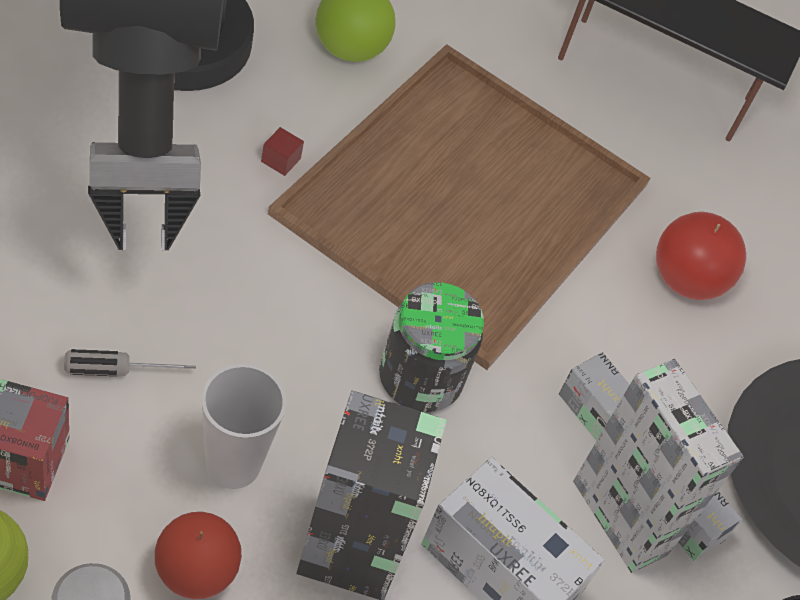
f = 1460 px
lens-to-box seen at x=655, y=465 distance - 1.14 m
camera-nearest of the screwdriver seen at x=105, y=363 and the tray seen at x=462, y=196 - the screwdriver
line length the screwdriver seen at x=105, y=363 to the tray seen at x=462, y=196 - 0.40 m
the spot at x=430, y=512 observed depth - 1.23 m
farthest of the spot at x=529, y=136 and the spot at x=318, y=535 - the spot at x=529, y=136
